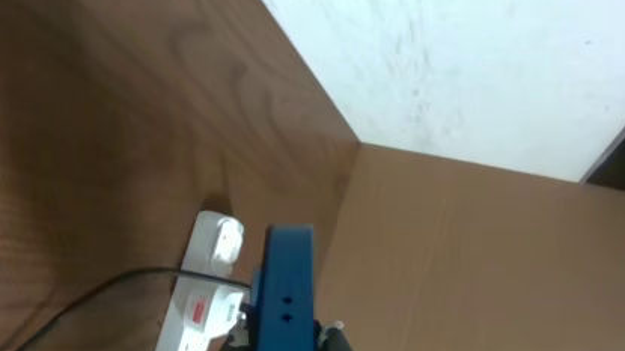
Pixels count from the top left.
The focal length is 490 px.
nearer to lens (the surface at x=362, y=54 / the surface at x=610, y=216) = The surface at x=362, y=54
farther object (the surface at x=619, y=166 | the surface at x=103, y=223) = The surface at x=619, y=166
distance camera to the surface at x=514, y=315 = 29.2 inches
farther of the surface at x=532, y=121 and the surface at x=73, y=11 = The surface at x=532, y=121
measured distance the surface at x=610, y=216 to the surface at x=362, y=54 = 18.4 inches
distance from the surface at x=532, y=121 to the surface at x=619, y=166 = 9.1 inches
